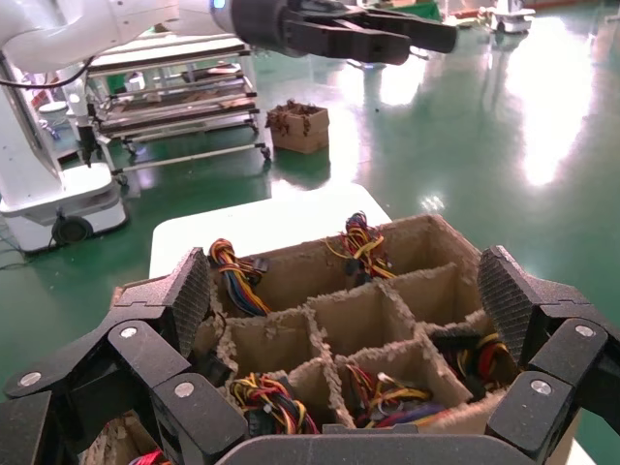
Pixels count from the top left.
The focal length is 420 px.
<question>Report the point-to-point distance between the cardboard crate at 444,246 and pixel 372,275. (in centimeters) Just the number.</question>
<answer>10.2</answer>
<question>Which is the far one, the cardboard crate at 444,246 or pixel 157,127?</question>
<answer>pixel 157,127</answer>
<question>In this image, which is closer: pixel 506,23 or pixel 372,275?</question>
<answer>pixel 372,275</answer>
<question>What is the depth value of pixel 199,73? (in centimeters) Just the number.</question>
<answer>417.6</answer>
